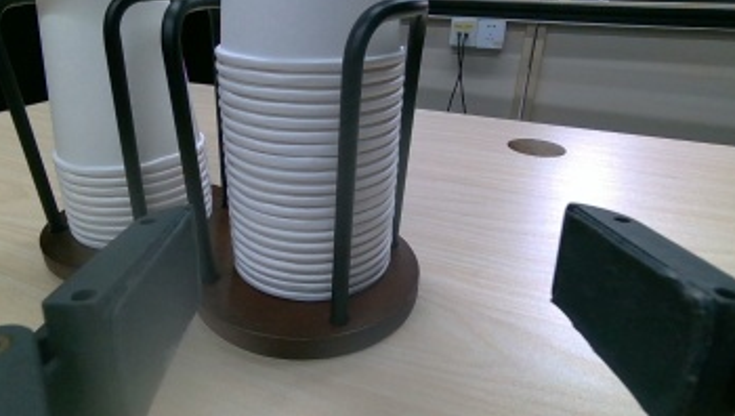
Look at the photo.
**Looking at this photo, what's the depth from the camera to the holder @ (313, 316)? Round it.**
About 18 cm.

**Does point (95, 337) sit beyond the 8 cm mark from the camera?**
No.

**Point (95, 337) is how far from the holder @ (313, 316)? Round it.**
The distance is about 13 cm.

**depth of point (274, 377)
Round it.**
Looks like 17 cm.

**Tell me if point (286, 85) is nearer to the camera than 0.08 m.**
No.

